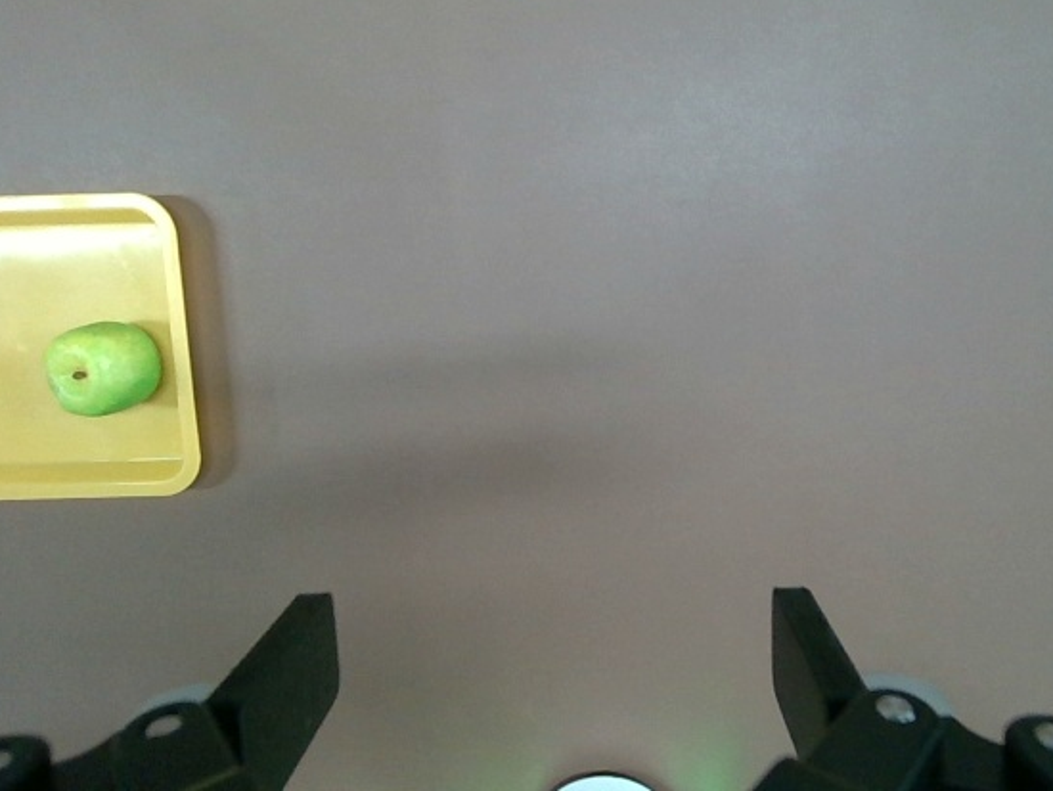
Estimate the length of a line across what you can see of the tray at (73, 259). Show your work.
Physical size ≈ 27.0 cm
Edge pixels: (93, 194), (93, 497)
Size in the image = 497 - 194 = 303 px
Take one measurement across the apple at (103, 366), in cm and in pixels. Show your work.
Physical size ≈ 7.3 cm
Edge pixels: (93, 325), (115, 410)
Size in the image = √((115 - 93)² + (410 - 325)²) = 88 px
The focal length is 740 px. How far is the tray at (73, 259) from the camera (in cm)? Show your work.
Depth = focal length · physical size / size in the image = 740 · 27.0 / 303 = 65.9 cm
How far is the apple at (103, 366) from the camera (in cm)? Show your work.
Depth = focal length · physical size / size in the image = 740 · 7.3 / 88 = 61.4 cm
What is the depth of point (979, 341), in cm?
64.1
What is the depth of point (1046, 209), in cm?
62.2
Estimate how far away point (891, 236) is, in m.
0.63
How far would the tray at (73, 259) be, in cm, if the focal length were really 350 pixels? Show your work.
Depth = focal length · physical size / size in the image = 350 · 27.0 / 303 = 31.2 cm
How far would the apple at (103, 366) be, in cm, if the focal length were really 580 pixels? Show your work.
Depth = focal length · physical size / size in the image = 580 · 7.3 / 88 = 48.1 cm
